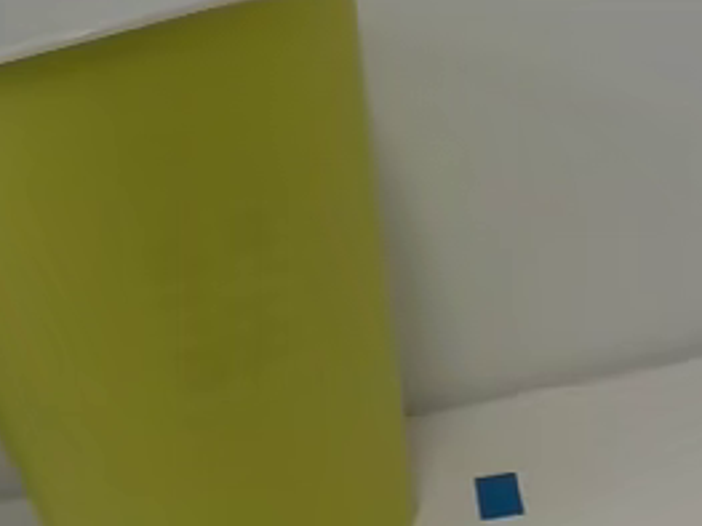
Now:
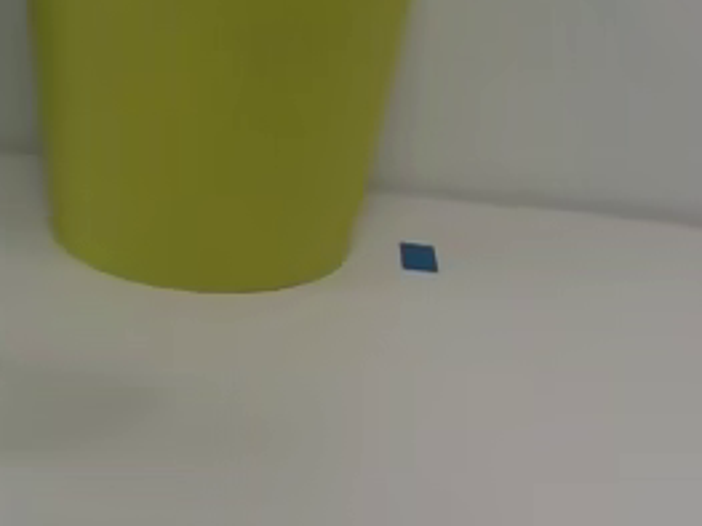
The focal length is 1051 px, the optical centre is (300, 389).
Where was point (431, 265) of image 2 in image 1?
[513, 503]
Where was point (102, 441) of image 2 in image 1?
out of view
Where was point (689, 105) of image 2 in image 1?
out of view
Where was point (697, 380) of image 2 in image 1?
out of view
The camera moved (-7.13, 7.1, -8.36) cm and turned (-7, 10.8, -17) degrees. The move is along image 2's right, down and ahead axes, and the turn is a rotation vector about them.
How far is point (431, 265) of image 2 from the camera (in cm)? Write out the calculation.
In image 1: (513, 503)
Lens distortion: small
Without the rotation = (513, 503) rotated by (7, -10.8, 17) degrees = (291, 402)
Parallax in x = 291 - 431 = -140 px
Pixels from centre = 291 - 300 = -9 px
Depth = (focal length × move right - pixels from centre × move ahead) / parallax = (1051 × (-7.13) - (-9) × (-8.36)) / (-140) = (-7493.63 - 75.24) / (-140) = -7568.87 / (-140) = 54.1 cm
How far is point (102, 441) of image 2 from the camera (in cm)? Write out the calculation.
In image 1: out of view, so can't triangulate
Depth by eye ≈ 36.9 cm
